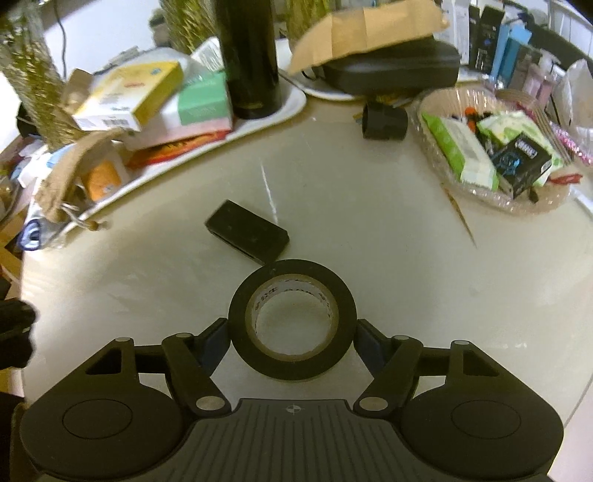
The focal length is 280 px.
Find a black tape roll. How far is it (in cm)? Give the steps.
Location: (287, 275)
Edges: (228, 319), (356, 319)
Size in the image = 356 - 228 = 128 px
Physical size ≈ 6.6 cm
Distance from the camera = focal length * physical size / size in the image = 280 * 6.6 / 128 = 14.4 cm
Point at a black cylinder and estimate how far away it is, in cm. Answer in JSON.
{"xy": [245, 24], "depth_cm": 20.9}
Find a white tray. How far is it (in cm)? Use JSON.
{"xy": [293, 99], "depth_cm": 31.8}
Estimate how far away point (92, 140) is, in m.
0.209
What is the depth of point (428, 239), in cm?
22.3
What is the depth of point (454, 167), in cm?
23.1
